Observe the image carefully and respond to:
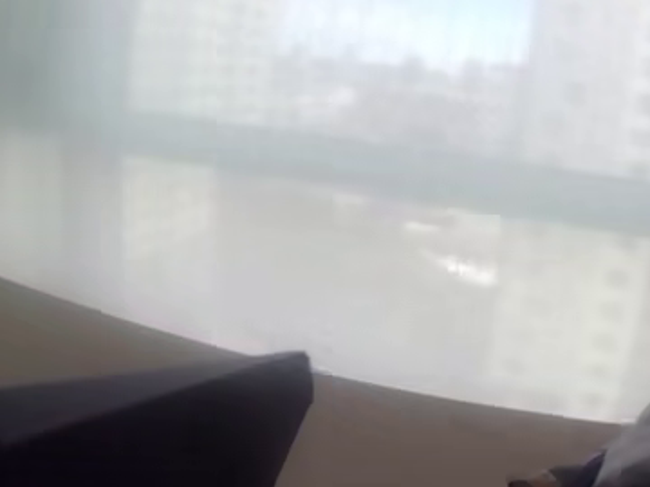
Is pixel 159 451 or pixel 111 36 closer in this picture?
pixel 159 451

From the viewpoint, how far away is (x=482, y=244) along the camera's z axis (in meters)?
0.711

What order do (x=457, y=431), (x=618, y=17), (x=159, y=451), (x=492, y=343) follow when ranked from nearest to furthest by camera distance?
1. (x=159, y=451)
2. (x=457, y=431)
3. (x=618, y=17)
4. (x=492, y=343)

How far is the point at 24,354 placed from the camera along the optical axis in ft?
1.849

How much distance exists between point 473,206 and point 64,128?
0.639 m

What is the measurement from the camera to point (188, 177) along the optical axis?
2.745ft

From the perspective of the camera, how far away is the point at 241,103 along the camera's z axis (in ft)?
2.576

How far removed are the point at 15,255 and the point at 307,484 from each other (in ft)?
2.656

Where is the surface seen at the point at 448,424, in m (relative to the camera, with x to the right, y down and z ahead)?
(0.100, 0.156, 0.508)

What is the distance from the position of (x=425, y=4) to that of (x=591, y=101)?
223 millimetres

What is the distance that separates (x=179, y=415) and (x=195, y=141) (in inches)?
30.66

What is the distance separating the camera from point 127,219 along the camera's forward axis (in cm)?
89.3

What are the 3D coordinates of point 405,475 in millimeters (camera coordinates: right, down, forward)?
(52, 173, 440)

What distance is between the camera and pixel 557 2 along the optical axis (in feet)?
2.032

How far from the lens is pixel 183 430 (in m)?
0.075

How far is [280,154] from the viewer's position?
77.9cm

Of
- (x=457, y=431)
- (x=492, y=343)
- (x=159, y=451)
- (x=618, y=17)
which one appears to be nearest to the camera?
(x=159, y=451)

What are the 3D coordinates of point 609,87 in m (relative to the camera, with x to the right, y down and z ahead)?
(0.309, -0.175, 0.618)

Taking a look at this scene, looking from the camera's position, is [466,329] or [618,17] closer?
[618,17]

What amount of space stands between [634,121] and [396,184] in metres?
0.288

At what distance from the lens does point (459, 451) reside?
46.8 cm

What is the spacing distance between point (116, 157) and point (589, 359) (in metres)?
0.706

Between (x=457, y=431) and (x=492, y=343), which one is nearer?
(x=457, y=431)
